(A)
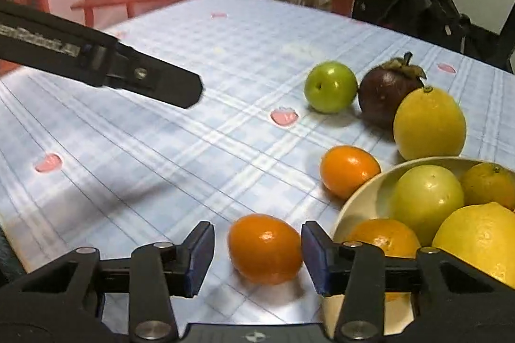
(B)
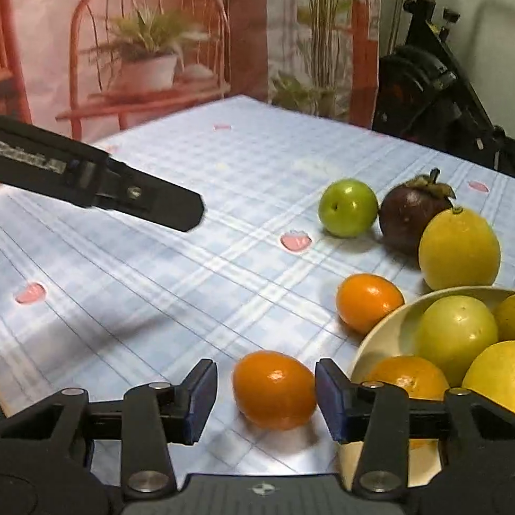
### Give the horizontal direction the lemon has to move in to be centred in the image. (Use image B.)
left

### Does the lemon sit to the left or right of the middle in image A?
right

